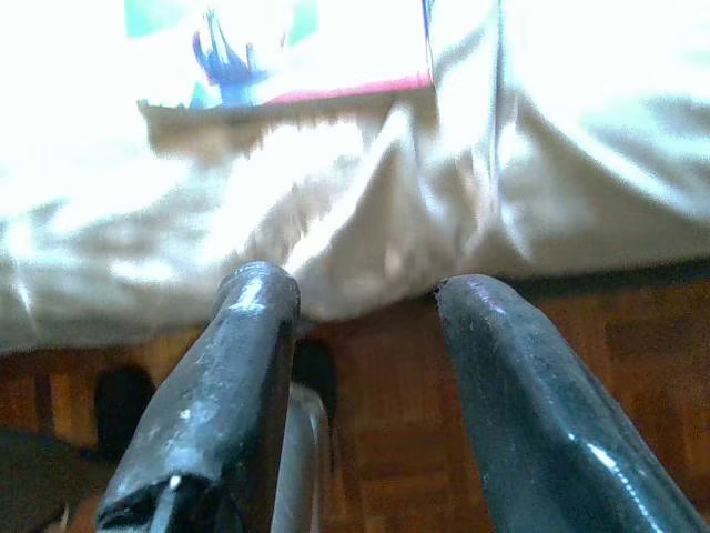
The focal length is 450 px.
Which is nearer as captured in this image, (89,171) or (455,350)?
(455,350)

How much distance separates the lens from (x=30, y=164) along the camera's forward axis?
0.622ft

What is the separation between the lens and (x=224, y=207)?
19.4 cm

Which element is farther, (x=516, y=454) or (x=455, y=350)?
(x=455, y=350)

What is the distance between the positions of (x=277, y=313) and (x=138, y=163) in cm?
14.9

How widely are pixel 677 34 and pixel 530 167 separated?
7.1 centimetres

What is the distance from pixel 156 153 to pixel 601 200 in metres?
0.196

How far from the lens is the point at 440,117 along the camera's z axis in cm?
18.0

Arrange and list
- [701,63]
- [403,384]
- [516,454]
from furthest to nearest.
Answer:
1. [403,384]
2. [701,63]
3. [516,454]

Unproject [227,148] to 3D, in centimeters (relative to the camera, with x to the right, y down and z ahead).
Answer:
(-5.4, -4.8, 18.9)

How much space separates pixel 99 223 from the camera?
194mm

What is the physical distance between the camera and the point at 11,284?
0.681 feet

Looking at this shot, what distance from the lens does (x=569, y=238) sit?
0.215 metres

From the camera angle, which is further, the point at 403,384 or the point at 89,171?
the point at 403,384

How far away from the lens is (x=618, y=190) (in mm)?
195

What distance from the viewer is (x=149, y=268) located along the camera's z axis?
20.4 cm

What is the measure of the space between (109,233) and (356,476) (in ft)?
1.953

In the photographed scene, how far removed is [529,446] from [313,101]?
0.511 ft

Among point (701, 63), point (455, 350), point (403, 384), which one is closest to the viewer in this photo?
point (455, 350)

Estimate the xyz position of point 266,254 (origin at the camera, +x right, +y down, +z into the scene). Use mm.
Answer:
(-39, -3, 200)

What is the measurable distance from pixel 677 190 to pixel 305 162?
165mm

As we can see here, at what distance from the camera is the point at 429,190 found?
190mm

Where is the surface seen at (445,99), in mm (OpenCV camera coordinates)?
(37, -66, 180)
